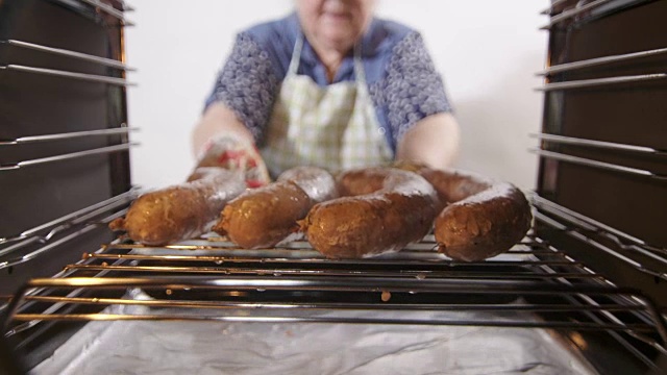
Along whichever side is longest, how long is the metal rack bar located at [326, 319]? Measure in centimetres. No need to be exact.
45 centimetres
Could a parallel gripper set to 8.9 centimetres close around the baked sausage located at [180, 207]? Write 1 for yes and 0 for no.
1
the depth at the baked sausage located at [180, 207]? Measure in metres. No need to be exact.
0.60 metres
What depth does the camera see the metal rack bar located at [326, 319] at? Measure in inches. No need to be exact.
20 inches
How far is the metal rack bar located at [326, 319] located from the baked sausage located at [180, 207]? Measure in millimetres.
167 millimetres
